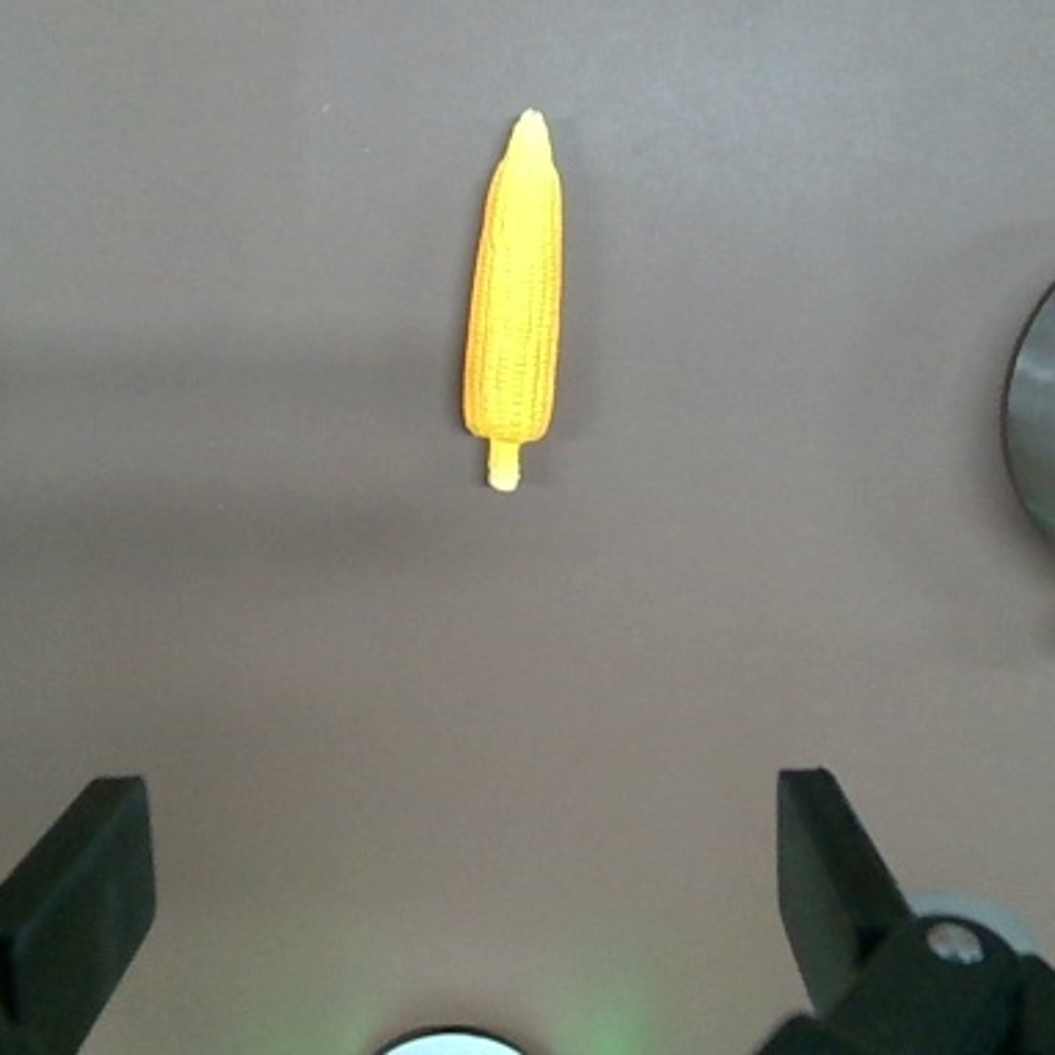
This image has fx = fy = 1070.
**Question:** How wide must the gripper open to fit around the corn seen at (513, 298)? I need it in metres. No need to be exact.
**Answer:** 0.05 m, roughly.

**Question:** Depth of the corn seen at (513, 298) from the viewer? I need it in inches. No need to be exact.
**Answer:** The camera is 23 in from the corn seen at (513, 298).

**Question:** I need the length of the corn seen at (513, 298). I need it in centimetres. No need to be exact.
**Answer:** Somewhere around 21 cm.

